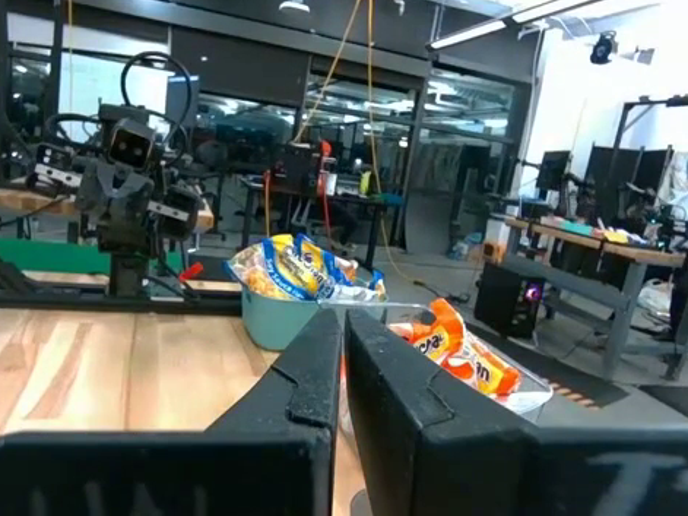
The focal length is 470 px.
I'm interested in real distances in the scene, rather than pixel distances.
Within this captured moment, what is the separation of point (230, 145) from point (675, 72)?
4.485 metres

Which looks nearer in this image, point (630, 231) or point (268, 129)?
point (630, 231)

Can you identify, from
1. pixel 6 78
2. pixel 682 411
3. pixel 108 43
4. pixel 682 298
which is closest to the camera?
pixel 6 78

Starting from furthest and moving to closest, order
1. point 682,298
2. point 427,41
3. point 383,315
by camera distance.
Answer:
1. point 427,41
2. point 682,298
3. point 383,315

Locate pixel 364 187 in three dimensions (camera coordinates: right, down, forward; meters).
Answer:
(0.196, -0.711, 4.885)

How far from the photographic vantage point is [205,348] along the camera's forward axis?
1.990 feet

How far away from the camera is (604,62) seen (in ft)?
17.185

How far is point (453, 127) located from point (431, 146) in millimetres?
328

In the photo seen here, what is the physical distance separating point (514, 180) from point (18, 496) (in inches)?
236.41

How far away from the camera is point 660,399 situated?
2866mm

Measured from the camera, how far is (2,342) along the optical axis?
0.521 m

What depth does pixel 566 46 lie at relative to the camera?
537.9cm

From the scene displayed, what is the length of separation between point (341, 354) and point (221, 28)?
5217 mm

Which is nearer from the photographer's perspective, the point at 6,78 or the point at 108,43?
the point at 6,78

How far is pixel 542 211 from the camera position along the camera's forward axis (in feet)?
12.763

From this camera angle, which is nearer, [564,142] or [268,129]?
[268,129]

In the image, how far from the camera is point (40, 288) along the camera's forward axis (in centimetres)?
66.4

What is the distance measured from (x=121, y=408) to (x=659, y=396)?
3239 millimetres

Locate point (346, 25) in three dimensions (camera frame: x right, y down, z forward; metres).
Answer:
(0.023, -2.392, 4.908)

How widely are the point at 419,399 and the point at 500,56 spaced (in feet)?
19.977

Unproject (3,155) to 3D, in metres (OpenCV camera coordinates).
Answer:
(-1.725, -0.519, 2.265)

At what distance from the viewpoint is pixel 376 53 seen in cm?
505.1

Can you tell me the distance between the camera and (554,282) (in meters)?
3.432
